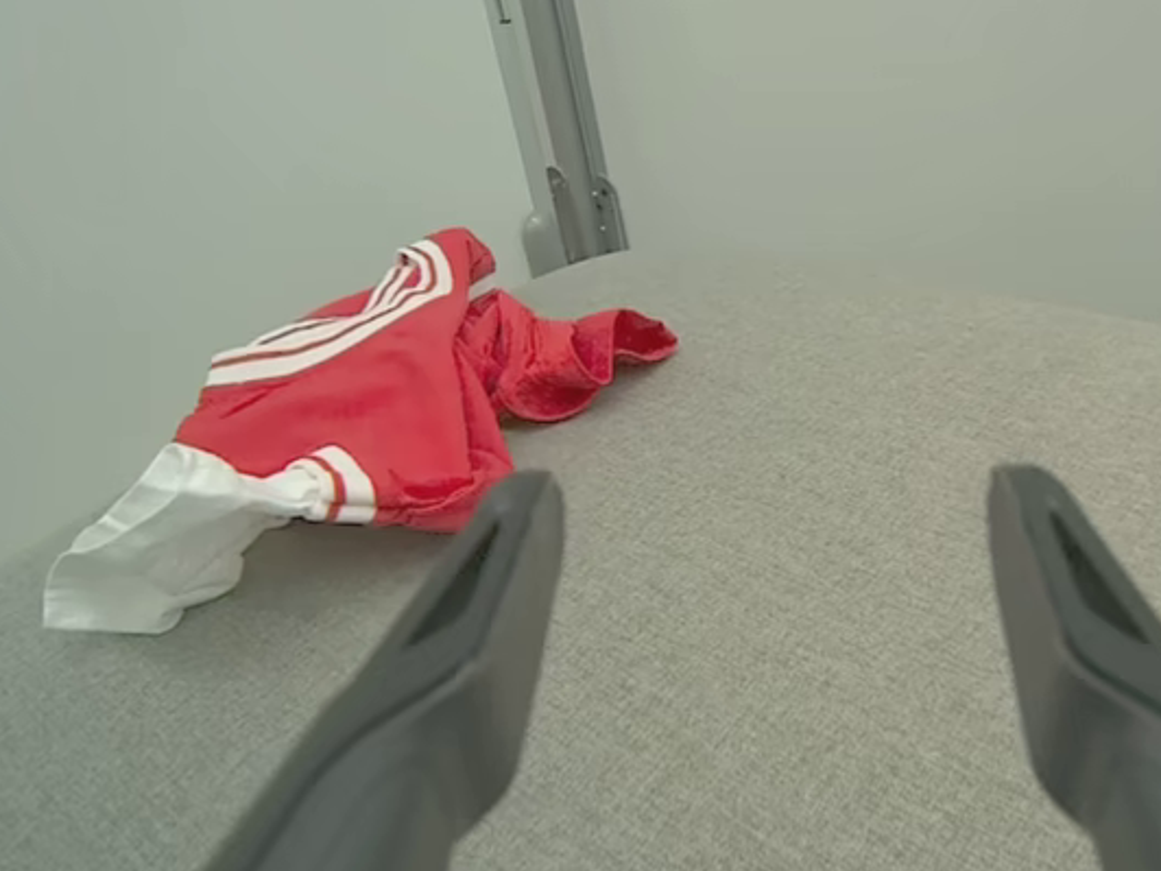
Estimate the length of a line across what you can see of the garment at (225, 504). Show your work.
Actual span ≈ 23.0 cm
Endpoints: (44, 607), (549, 321)
Span in the image = √((549 - 44)² + (607 - 321)²) = 580 px
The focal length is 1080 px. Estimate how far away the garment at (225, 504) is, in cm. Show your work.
Depth = focal length · actual span / span in the image = 1080 · 23.0 / 580 = 42.8 cm
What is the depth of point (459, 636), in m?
0.086
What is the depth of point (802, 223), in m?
1.049
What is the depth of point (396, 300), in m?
0.552
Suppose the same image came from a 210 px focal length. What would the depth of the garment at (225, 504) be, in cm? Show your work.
Depth = focal length · actual span / span in the image = 210 · 23.0 / 580 = 8.3 cm
